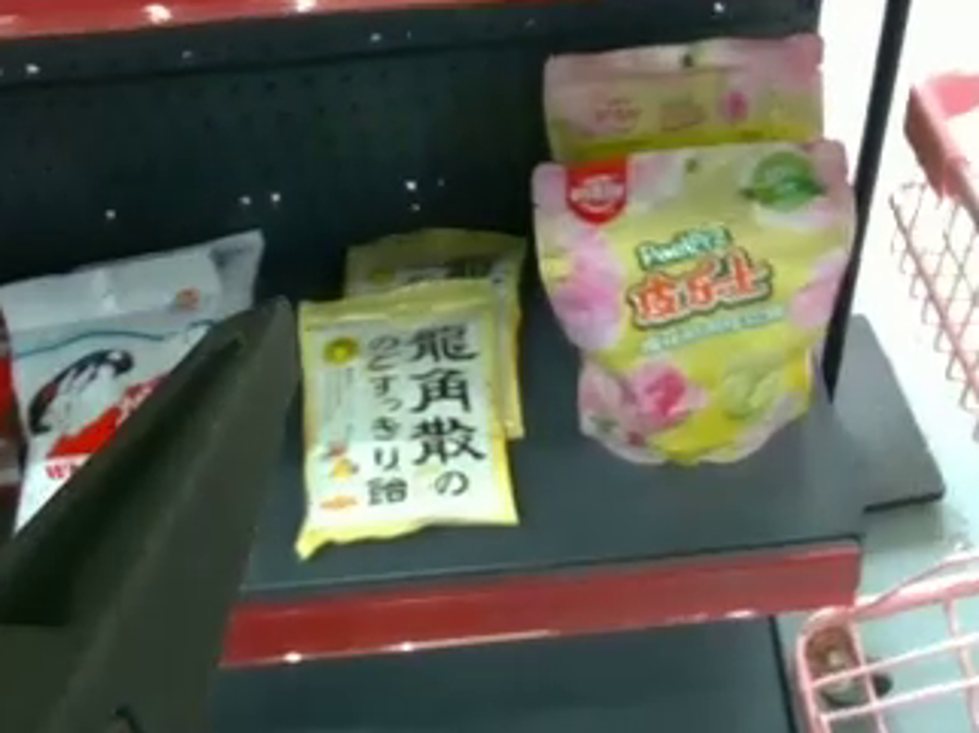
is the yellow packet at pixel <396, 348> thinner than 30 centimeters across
yes
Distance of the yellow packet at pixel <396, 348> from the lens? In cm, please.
66.6 centimeters
